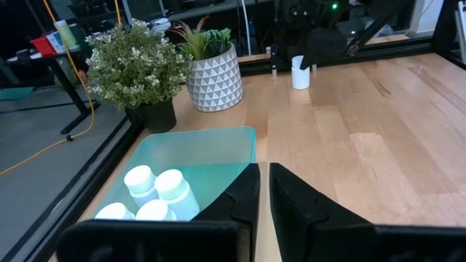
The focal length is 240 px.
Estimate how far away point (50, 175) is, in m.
1.988
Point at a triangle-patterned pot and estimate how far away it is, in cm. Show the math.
Position in the image: (214, 84)
Opposite edges: (188, 88), (239, 73)
Apparent span = sqrt((239 - 188)^2 + (88 - 73)^2) = 53 px
Actual span: about 12.2 cm
Depth = focal length * actual span / apparent span = 240 * 12.2 / 53 = 55.2 cm
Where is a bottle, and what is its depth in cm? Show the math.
Position in the image: (140, 177)
Opposite edges: (130, 191), (155, 178)
Apparent span = sqrt((155 - 130)^2 + (191 - 178)^2) = 28 px
Actual span: about 3.5 cm
Depth = focal length * actual span / apparent span = 240 * 3.5 / 28 = 30.0 cm
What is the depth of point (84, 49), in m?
2.043
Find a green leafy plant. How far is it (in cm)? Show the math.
Position in the image: (138, 72)
Opposite edges: (89, 67), (189, 59)
Apparent span = sqrt((189 - 89)^2 + (67 - 59)^2) = 100 px
Actual span: about 17.8 cm
Depth = focal length * actual span / apparent span = 240 * 17.8 / 100 = 42.7 cm
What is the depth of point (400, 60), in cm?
60.1
